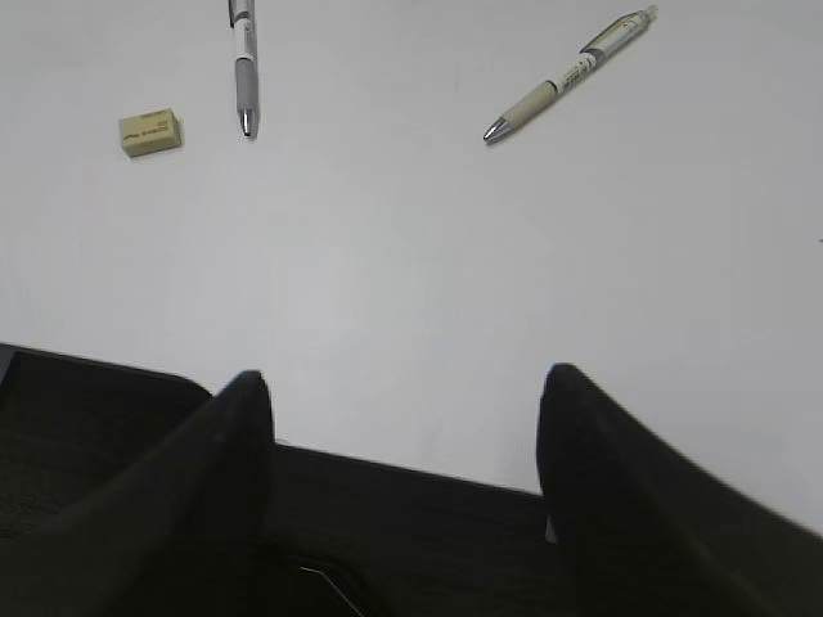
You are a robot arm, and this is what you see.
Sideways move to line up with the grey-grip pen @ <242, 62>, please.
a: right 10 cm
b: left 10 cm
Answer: b
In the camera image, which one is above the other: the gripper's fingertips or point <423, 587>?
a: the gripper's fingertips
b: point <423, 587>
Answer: a
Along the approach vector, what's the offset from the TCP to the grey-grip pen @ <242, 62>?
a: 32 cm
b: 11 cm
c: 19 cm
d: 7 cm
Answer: a
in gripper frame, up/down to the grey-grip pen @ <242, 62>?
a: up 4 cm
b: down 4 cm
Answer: a
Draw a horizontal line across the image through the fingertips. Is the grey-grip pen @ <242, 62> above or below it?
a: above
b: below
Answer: a
